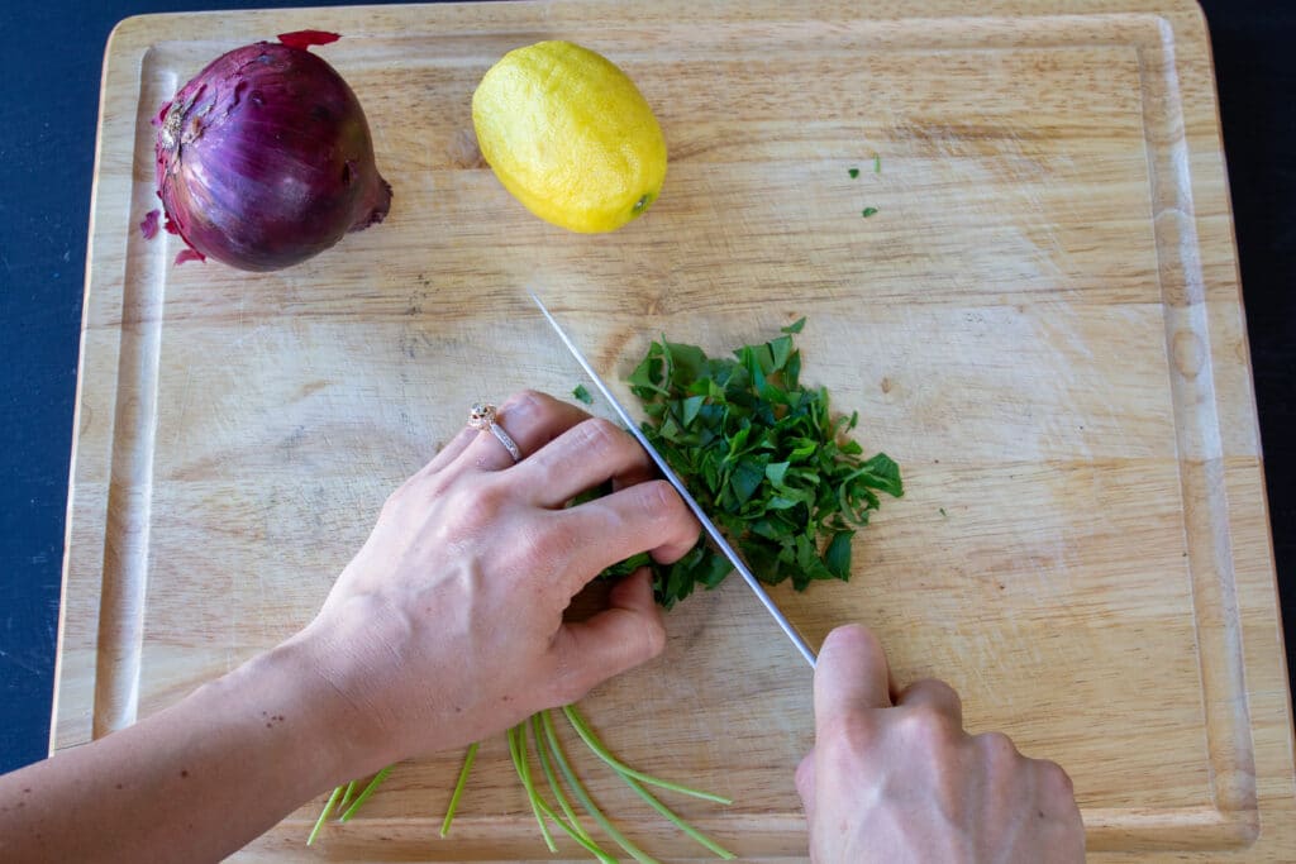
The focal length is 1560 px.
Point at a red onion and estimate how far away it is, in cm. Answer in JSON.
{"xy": [266, 158], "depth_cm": 55.6}
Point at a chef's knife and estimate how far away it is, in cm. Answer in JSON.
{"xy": [681, 488], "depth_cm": 56.7}
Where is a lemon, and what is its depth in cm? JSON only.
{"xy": [570, 137], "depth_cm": 56.8}
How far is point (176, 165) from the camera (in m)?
0.566
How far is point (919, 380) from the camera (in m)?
0.610
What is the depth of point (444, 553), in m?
0.538
